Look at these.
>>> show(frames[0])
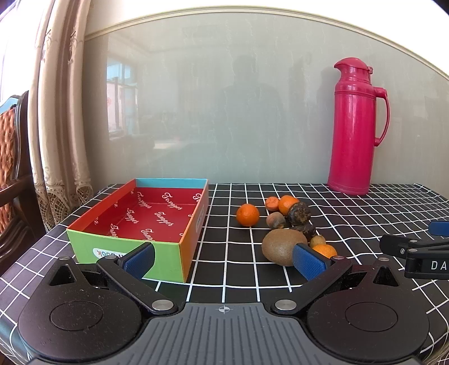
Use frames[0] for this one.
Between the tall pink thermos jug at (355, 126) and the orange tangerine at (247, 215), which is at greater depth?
The tall pink thermos jug, I'd say.
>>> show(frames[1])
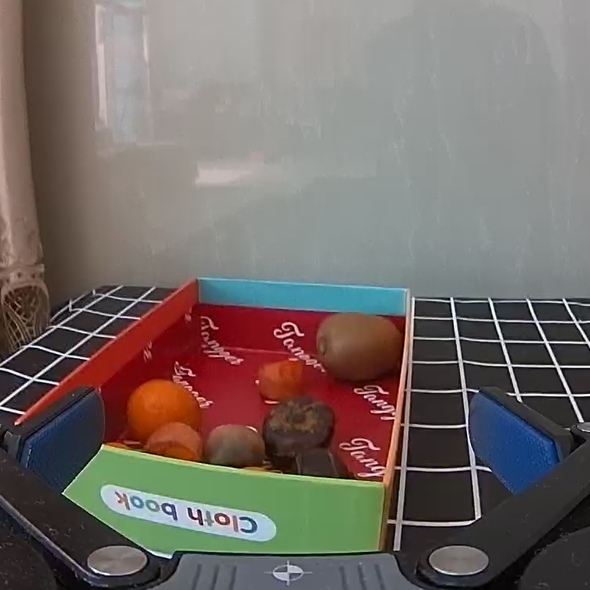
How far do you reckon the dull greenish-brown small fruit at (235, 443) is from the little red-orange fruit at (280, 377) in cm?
I'd say 9.5cm.
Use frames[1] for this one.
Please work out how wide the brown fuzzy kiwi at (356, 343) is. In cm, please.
Somewhere near 6.1cm.
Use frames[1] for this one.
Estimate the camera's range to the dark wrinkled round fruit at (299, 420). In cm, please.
I'd estimate 30.6cm.
